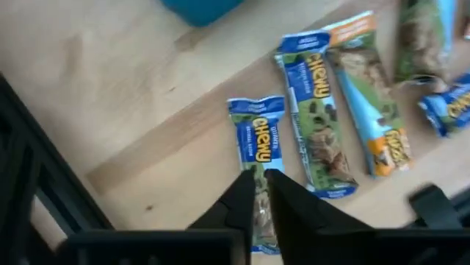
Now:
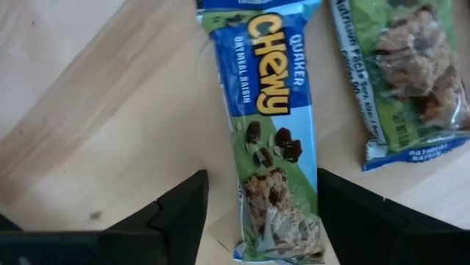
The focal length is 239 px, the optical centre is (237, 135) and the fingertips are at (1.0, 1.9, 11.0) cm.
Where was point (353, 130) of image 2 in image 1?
[301, 176]
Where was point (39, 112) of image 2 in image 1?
[136, 145]
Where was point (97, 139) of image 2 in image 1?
[164, 164]
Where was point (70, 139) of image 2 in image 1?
[145, 163]
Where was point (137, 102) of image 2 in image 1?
[191, 146]
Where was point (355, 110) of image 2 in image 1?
[302, 166]
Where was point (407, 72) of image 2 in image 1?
[322, 151]
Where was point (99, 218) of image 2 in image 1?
[152, 210]
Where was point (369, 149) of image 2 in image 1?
[308, 187]
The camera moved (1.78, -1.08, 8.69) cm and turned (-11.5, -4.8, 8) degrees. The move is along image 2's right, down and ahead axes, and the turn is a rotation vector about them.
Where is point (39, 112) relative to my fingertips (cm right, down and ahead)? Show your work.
Match in image 1: (136, 145)
Lens distortion: small
Corrected for the turn = (136, 145) rotated by (11.5, 4.8, -8) degrees = (157, 110)
Disparity in x = 157 - 39 = 118 px
Pixels from centre = 157 - 237 = -80 px
Depth = (focal length · move right - pixels from centre · move ahead) / disparity = (239 · 1.78 - (-80) · 8.69) / 118 = (425.42 - (-695.2)) / 118 = 1120.62 / 118 = 9.5 cm
Right of the camera = (x - centre x) · depth / focal length = (39 - 237) · 9.5 / 239 = -7.9 cm
Down from the camera = (y - centre y) · depth / focal length = (112 - 135) · 9.5 / 239 = -0.9 cm
From the fingertips = (right, down, depth) - fingertips = (-7.9, -0.9, 9.5) - (1.0, 1.9, 11.0) = (-8.9, -2.8, -1.5) cm
Is that point where the fingertips would close? no
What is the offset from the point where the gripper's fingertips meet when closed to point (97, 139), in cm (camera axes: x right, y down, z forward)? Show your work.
Match in image 1: (164, 164)
Lens distortion: small
Corrected for the turn = (164, 164) rotated by (11.5, 4.8, -8) degrees = (187, 124)
Disparity in x = 187 - 97 = 90 px
Pixels from centre = 187 - 237 = -50 px
Depth = (focal length · move right - pixels from centre · move ahead) / disparity = (239 · 1.78 - (-50) · 8.69) / 90 = (425.42 - (-434.5)) / 90 = 859.92 / 90 = 9.6 cm
Right of the camera = (x - centre x) · depth / focal length = (97 - 237) · 9.6 / 239 = -5.6 cm
Down from the camera = (y - centre y) · depth / focal length = (139 - 135) · 9.6 / 239 = 0.2 cm
From the fingertips = (right, down, depth) - fingertips = (-5.6, 0.2, 9.6) - (1.0, 1.9, 11.0) = (-6.6, -1.7, -1.4) cm
Is that point where the fingertips would close? no
